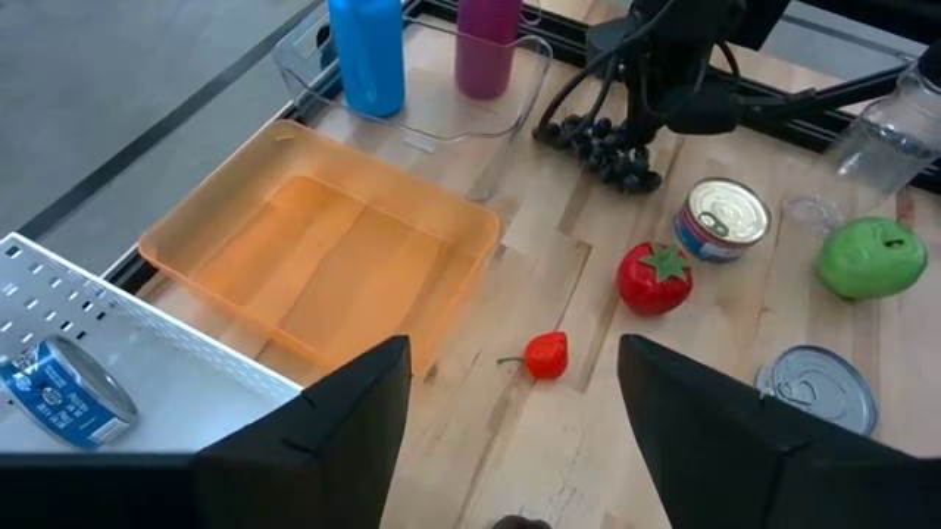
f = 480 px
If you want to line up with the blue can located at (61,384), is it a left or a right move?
Hmm, left.
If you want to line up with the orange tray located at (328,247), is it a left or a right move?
Hmm, left.
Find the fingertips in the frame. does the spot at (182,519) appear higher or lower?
The spot at (182,519) is lower in the frame.
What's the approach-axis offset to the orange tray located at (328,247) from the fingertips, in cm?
Approximately 35.5 centimetres.
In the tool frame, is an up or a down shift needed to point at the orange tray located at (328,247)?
Shift down.
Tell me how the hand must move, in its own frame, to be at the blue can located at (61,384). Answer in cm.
It's 27.8 centimetres left, 11.9 centimetres down and 16.3 centimetres forward in the gripper's frame.
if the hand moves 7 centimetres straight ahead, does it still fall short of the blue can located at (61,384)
Yes
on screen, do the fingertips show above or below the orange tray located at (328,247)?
In the picture, the fingertips are below the orange tray located at (328,247).
